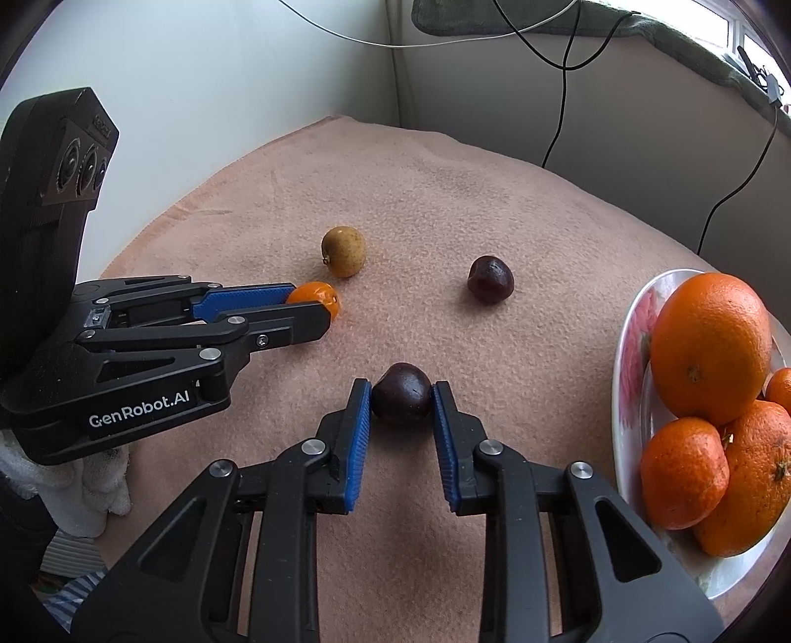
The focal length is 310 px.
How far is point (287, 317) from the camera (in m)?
0.125
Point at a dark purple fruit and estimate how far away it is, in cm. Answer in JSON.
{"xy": [490, 280], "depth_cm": 14.5}
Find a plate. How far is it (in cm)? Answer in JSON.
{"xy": [641, 414], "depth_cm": 9.2}
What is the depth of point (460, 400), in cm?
12.7
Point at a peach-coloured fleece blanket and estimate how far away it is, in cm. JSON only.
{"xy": [432, 202], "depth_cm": 20.9}
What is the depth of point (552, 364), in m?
0.131
